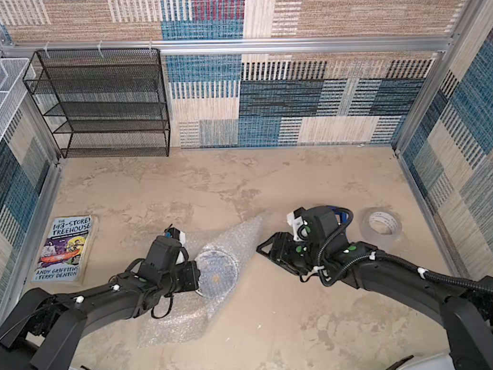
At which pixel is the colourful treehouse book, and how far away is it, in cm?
(66, 240), 99.2 cm
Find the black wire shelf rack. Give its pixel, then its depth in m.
(94, 102), 1.121 m
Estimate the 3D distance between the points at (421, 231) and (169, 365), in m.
0.785
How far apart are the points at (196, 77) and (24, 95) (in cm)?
46.0
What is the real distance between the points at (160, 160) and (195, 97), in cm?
24.5
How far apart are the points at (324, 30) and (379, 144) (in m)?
0.506
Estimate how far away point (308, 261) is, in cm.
75.8
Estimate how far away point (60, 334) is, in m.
0.453
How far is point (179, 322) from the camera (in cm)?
86.3
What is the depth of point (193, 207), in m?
1.084
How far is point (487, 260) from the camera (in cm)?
88.8
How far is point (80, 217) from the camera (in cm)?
102.9
